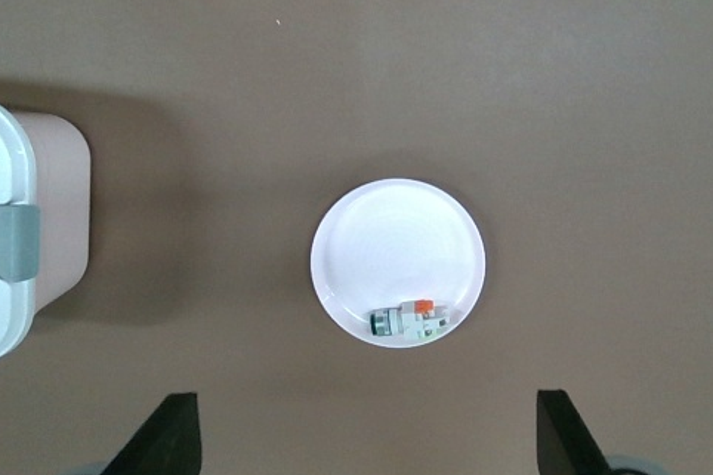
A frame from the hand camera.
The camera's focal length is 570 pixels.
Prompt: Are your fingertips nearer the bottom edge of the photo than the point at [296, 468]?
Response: no

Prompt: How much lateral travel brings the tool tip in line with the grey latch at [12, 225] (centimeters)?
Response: 31.1 to the left

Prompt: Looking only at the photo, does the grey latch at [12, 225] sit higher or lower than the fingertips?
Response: higher

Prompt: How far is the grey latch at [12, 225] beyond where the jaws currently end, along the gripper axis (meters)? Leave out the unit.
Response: 0.309

